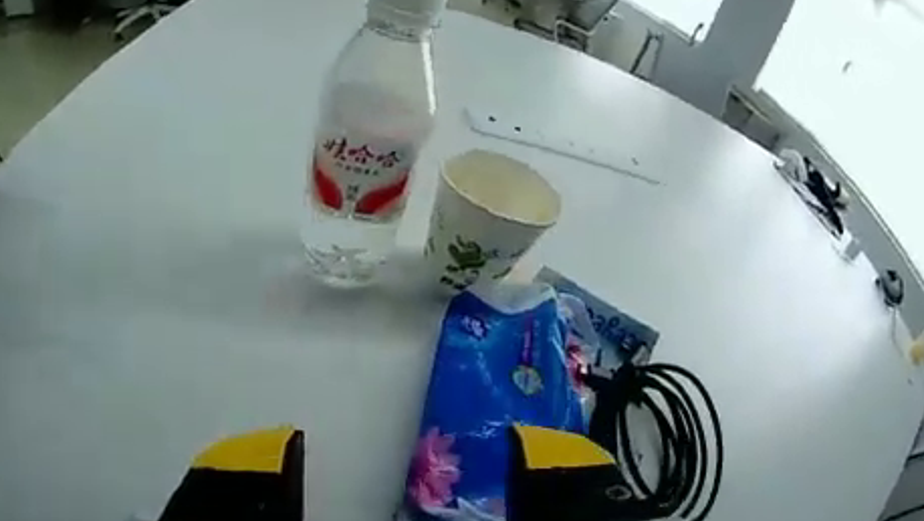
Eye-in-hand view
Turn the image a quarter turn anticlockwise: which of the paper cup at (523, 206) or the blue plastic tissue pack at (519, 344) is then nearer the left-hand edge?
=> the paper cup
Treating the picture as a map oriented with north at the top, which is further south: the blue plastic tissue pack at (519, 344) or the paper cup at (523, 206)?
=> the blue plastic tissue pack
